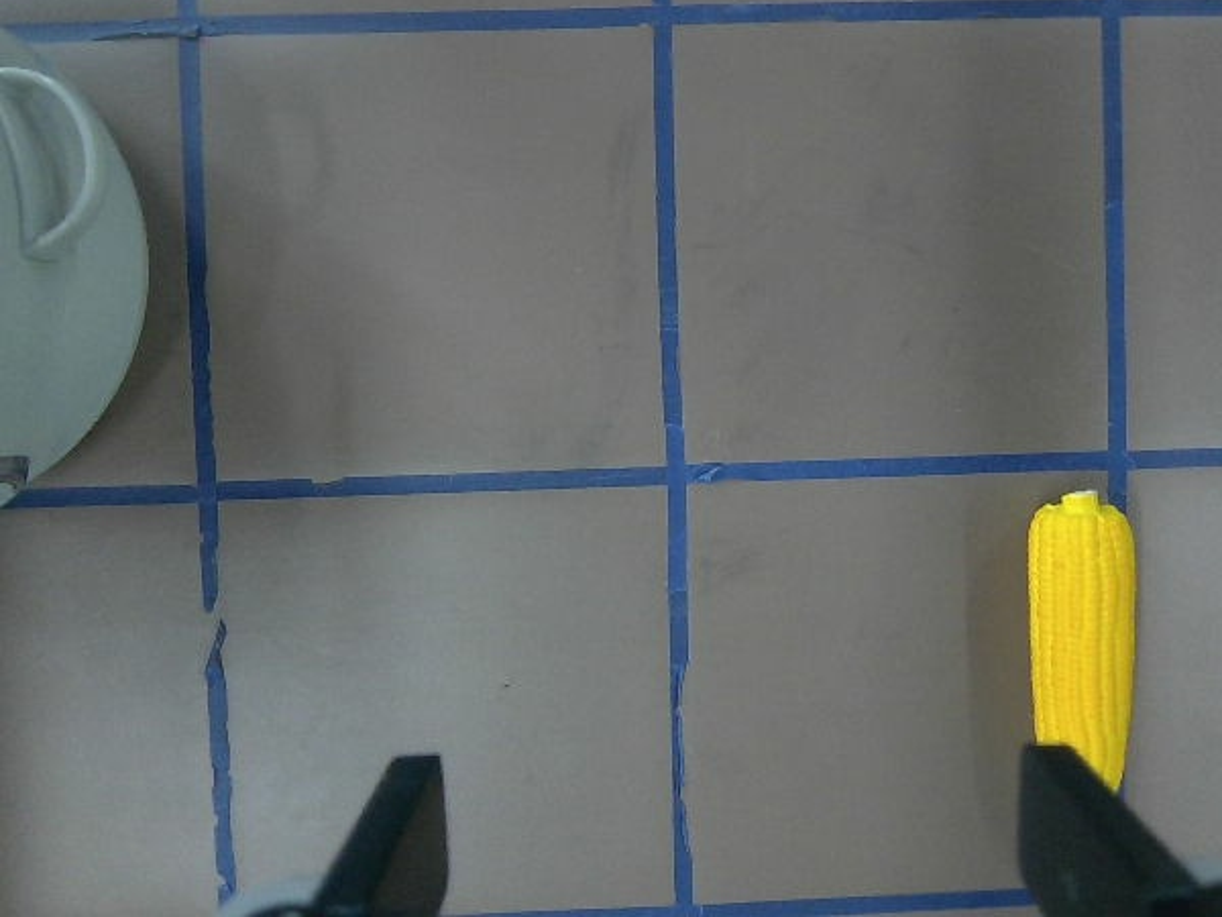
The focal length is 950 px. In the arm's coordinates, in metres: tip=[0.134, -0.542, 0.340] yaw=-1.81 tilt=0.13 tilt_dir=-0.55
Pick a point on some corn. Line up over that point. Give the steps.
Corn: at (1080, 538)
Spot straight below the gripper: (661, 551)
Gap right in the image ≈ 0.204 m
Gap up in the image ≈ 0.006 m
Image right, in the arm's axes = (cos(yaw), sin(yaw)) = (cos(-1.81), sin(-1.81)) = (-0.237, -0.972)
Image up, in the arm's axes = (-sin(yaw), cos(yaw)) = (0.972, -0.237)
Move = gap right · image right + gap up · image up = 0.204 · (-0.237, -0.972) + 0.006 · (0.972, -0.237) = (-0.043, -0.200) m
Target = tip + move = (0.134, -0.542) + (-0.043, -0.200) = (0.091, -0.742) m
Distance to move = √((-0.043)² + (-0.200)²) = 0.205 m
Already lined up (within 0.02 m)? 0.205 ≥ 0.02, so no
